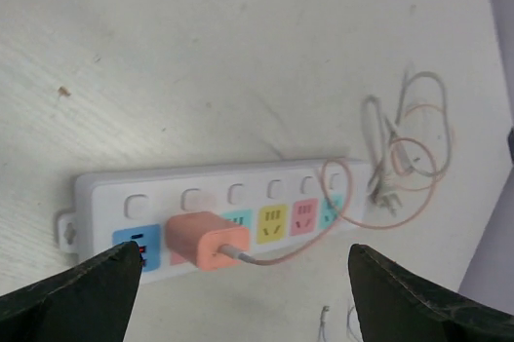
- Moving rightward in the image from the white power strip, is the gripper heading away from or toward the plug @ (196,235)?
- away from
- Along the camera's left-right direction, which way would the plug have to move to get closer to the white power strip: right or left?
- right
